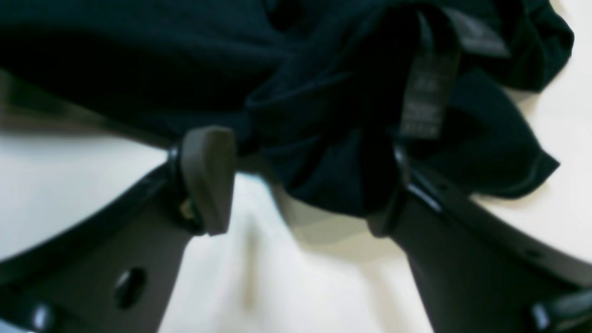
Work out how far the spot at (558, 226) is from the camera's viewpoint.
0.162 m.
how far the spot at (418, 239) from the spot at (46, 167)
0.191 m.
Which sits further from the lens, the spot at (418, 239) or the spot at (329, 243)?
The spot at (329, 243).
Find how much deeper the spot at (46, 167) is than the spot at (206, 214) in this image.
0.057 m.
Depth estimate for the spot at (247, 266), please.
0.142 m.
